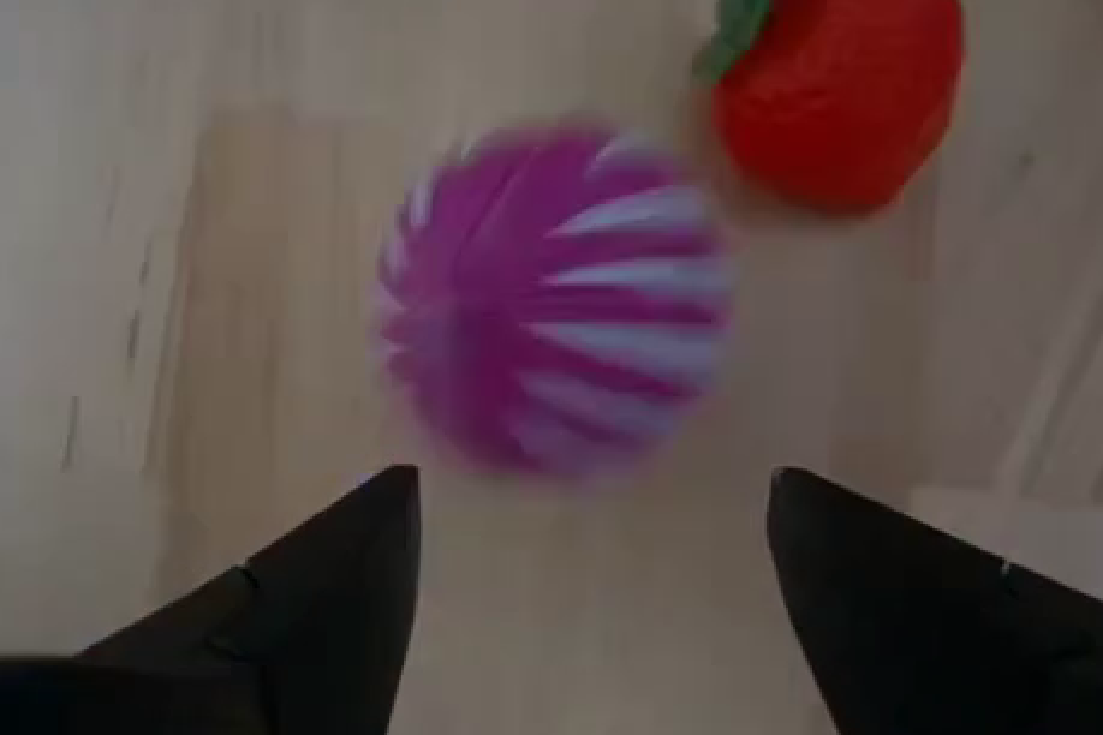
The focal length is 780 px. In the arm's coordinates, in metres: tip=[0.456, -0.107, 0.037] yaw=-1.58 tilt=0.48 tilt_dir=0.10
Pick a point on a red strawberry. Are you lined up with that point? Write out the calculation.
Red strawberry: pixel (844, 68)
Going straight down, the gripper lands at: (590, 501)
Gap right in the picture ≈ 0.036 m
Gap up in the picture ≈ 0.062 m
Picture right, in the arm's axes = (cos(yaw), sin(yaw)) = (cos(-1.58), sin(-1.58)) = (-0.009, -1.000)
Picture up, in the arm's axes = (-sin(yaw), cos(yaw)) = (1.000, -0.009)
Move = gap right × picture right + gap up × picture up = 0.036 × (-0.009, -1.000) + 0.062 × (1.000, -0.009) = (0.062, -0.037) m
New position = tip + move = (0.456, -0.107) + (0.062, -0.037) = (0.518, -0.144) m
Length of the move = √(0.062² + (-0.037)²) = 0.072 m
Lined up (within 0.02 m)? 0.072 ≥ 0.02, so no
